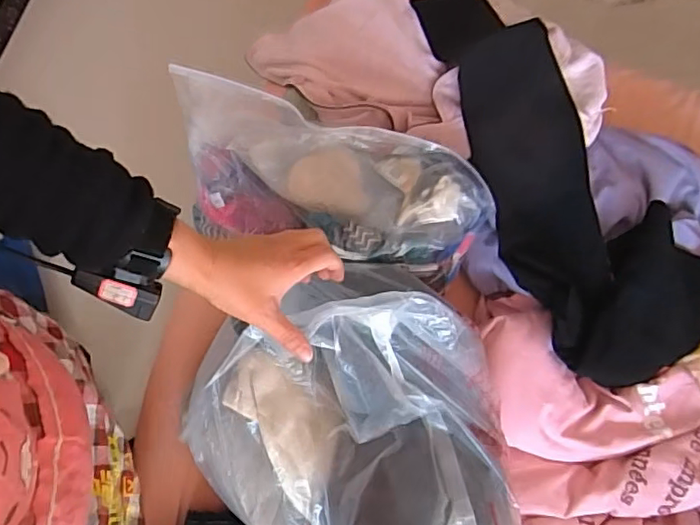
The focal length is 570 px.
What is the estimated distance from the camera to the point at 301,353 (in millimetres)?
488

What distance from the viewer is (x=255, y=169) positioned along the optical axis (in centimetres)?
75.7

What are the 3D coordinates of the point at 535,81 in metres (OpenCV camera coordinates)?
(0.253, -0.248, 0.824)

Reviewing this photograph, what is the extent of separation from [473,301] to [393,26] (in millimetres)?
432

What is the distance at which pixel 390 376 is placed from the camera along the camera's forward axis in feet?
1.88

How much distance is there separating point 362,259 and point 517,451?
0.32m

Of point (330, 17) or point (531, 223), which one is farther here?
point (330, 17)

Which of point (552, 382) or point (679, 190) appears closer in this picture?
point (552, 382)

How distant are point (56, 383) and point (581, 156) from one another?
2.345 ft

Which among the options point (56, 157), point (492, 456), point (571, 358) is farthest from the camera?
point (571, 358)

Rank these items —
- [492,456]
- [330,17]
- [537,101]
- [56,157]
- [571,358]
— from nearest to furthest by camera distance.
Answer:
1. [56,157]
2. [492,456]
3. [571,358]
4. [537,101]
5. [330,17]

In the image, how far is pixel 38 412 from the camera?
1.389 ft

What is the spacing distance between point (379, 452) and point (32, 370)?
35.5 cm

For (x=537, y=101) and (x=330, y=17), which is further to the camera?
(x=330, y=17)

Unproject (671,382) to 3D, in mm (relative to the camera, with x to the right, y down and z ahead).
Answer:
(431, 164, 797)

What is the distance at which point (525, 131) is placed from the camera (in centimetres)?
83.2

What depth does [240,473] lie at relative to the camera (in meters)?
0.65

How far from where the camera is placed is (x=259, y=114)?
2.516ft

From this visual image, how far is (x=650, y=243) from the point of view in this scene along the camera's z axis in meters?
0.82

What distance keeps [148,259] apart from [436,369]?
0.32 m

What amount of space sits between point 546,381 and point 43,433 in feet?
1.95

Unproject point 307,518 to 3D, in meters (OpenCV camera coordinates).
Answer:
(-0.049, 0.292, 0.630)

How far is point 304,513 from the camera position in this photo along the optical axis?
63.0 centimetres
